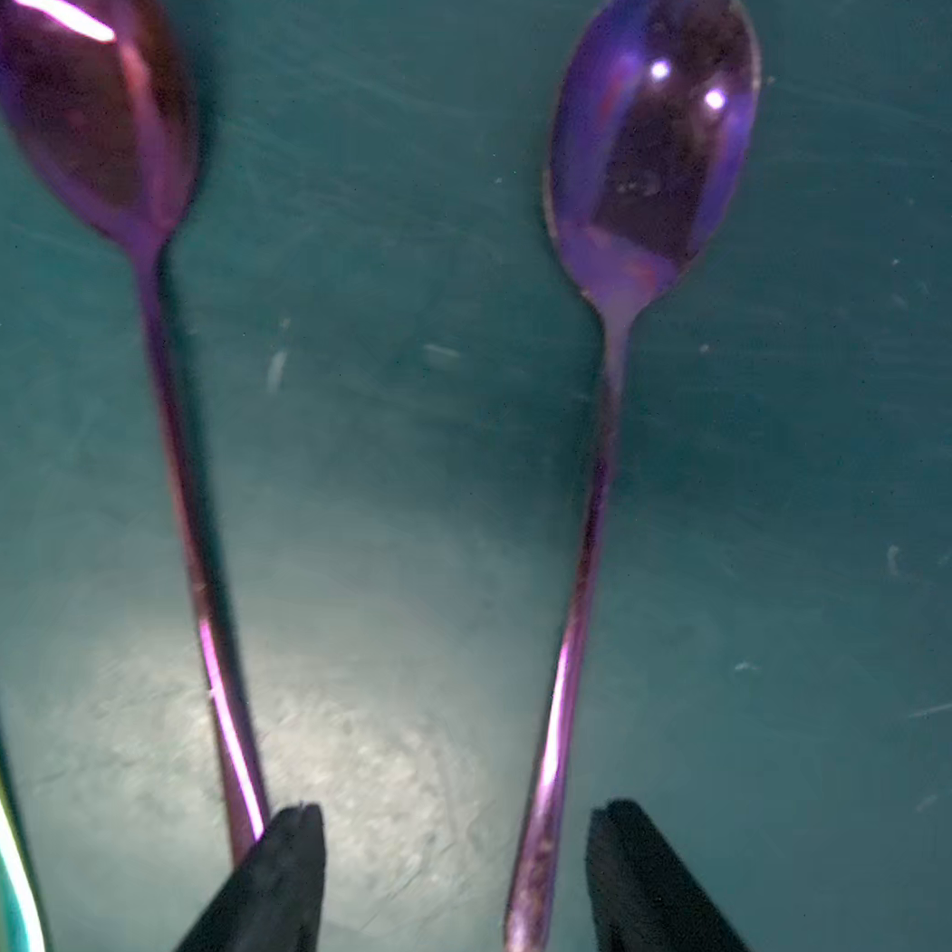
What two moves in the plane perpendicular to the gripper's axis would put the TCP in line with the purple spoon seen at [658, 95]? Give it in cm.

Move 3.4 cm right and 10.1 cm up.

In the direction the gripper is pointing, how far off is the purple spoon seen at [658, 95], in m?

0.070 m.

